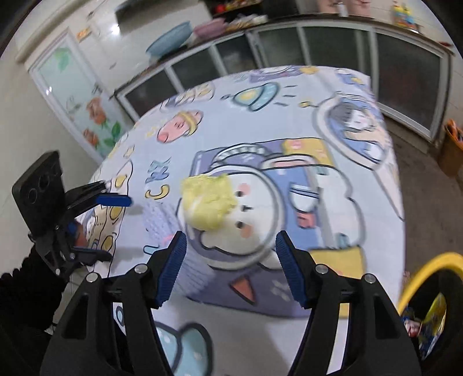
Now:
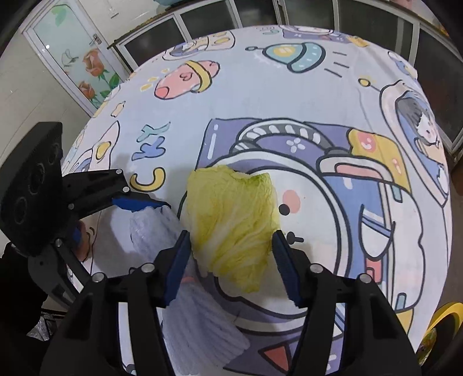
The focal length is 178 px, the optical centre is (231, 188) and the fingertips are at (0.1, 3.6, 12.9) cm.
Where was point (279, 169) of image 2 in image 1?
[237, 173]
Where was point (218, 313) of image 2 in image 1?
[198, 262]
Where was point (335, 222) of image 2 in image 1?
[272, 194]
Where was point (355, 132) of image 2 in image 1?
[288, 141]
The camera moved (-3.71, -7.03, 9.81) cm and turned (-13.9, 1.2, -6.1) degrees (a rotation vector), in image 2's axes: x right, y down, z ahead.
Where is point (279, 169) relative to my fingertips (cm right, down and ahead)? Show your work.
Match in image 1: (237, 173)
Lens distortion: small
Corrected for the turn = (237, 173) rotated by (13.9, -1.2, 6.1) degrees = (237, 128)
Disparity in x = 237 - 279 = -42 px
Pixels from centre = 237 - 231 = 6 px
Depth = (focal length * move right - pixels from centre * move ahead) / disparity = (178 * (-3.71) - 6 * 9.81) / (-42) = (-660.38 - 58.86) / (-42) = -719.24 / (-42) = 17.1 cm
Right of the camera ≈ 4.8 cm
Down from the camera ≈ -1.9 cm
From the fingertips = (right, down, depth) - fingertips = (4.8, -1.9, 17.1) - (0.1, 3.6, 12.9) = (4.7, -5.5, 4.2) cm
Between the fingers? no
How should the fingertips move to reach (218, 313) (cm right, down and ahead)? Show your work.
Match in image 1: (198, 262)
Lens distortion: too large to triangulate
Depth by eye ≈ 11.0 cm
Right of the camera ≈ -1.0 cm
Down from the camera ≈ 9.5 cm
From the fingertips = (right, down, depth) - fingertips = (-1.0, 9.5, 11.0) - (0.1, 3.6, 12.9) = (-1.1, 5.9, -1.9) cm
Between the fingers? no
